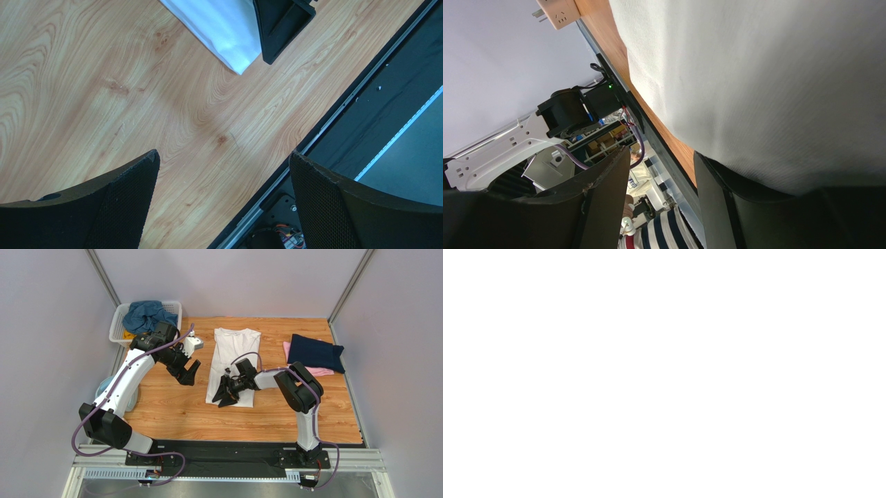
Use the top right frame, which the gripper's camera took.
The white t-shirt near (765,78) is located 0.10 m from the end effector's fingertips.
